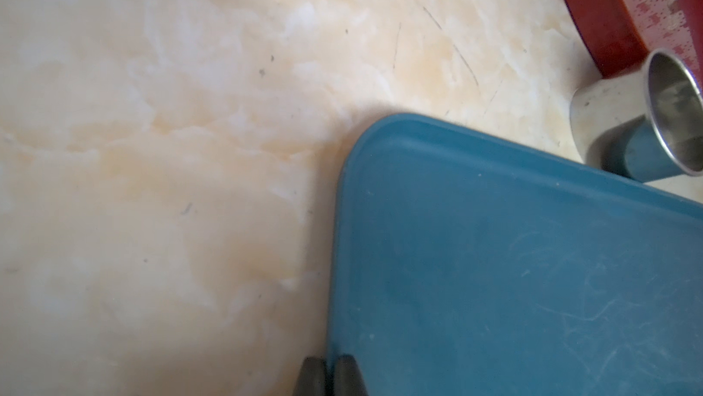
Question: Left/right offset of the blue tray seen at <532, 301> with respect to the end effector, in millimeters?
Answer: right by 95

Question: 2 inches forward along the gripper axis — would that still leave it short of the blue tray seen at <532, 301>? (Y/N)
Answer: N

